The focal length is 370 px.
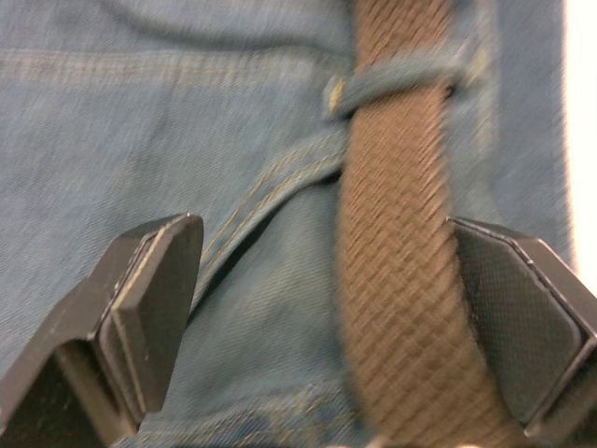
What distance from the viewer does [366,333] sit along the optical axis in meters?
0.086

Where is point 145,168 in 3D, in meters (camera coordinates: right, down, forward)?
(-0.054, -0.019, 0.129)

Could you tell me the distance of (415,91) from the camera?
0.343 feet

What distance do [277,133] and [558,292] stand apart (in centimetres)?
9.5

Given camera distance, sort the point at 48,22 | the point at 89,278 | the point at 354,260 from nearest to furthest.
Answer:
the point at 89,278 < the point at 354,260 < the point at 48,22

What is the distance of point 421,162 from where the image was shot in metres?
0.094

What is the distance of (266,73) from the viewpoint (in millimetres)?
133

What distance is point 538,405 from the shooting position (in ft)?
0.219

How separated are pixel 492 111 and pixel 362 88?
0.042 m

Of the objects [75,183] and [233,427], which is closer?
[233,427]

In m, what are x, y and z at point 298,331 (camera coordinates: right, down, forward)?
(0.000, 0.031, 0.105)

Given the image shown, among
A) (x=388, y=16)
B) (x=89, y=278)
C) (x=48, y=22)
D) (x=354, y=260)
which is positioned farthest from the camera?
(x=48, y=22)

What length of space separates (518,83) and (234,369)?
0.124 meters

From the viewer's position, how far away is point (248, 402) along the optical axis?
10.0 centimetres

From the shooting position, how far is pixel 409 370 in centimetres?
7.9

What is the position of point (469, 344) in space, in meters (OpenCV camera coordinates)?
(0.038, 0.027, 0.080)

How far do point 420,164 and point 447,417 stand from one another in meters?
0.059

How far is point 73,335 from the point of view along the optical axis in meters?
0.056

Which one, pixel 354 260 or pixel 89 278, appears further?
pixel 354 260

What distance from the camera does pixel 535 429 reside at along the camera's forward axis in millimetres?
67

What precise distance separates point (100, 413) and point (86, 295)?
0.021 meters

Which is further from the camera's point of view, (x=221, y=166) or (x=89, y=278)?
(x=221, y=166)

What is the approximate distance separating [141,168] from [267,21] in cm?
7.0
